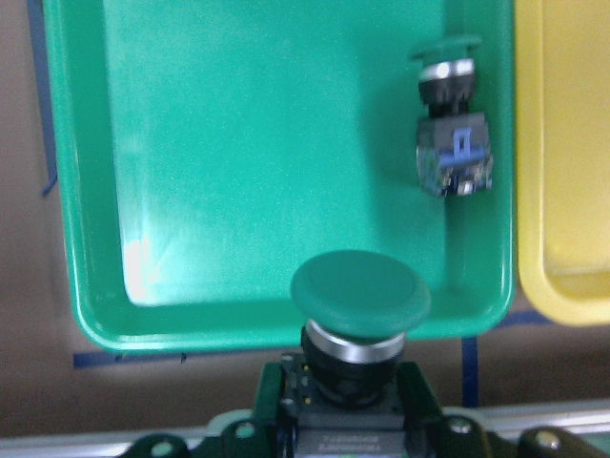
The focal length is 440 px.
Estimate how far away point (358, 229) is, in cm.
26.9
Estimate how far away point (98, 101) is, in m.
0.252
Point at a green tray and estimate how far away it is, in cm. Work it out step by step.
Position in the image: (235, 135)
Endpoints: (60, 175), (512, 175)
Apparent size = 512 - 60 = 452 px
Physical size ≈ 24.9 cm
Distance = focal length * physical size / apparent size = 440 * 24.9 / 452 = 24.2 cm
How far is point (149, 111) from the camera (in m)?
0.260
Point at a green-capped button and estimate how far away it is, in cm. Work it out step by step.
Position in the image: (363, 295)
Endpoints: (292, 286), (428, 302)
Apparent size = sqrt((428 - 292)^2 + (302 - 286)^2) = 137 px
Physical size ≈ 4.1 cm
Distance = focal length * physical size / apparent size = 440 * 4.1 / 137 = 13.2 cm
